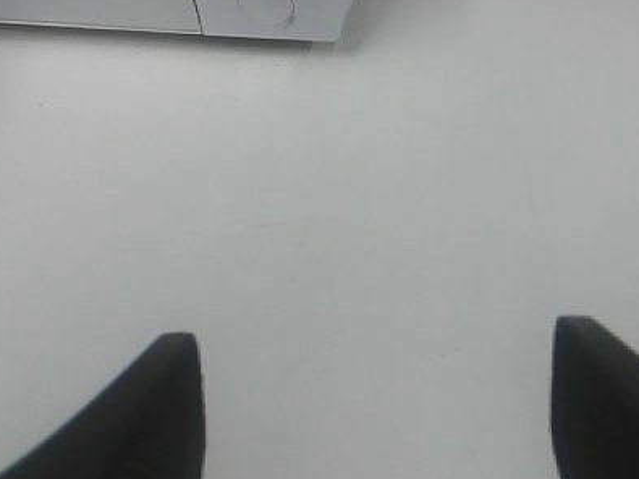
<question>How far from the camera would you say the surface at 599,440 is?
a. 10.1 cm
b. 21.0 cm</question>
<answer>a</answer>
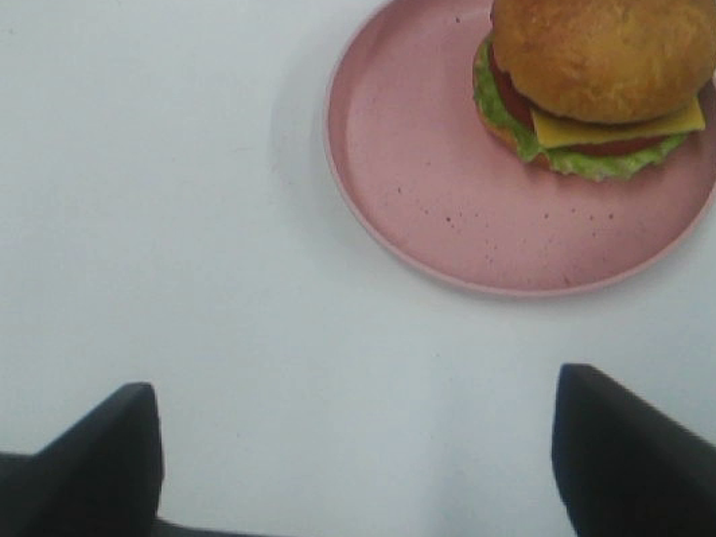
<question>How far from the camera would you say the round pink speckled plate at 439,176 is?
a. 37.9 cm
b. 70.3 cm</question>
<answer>a</answer>
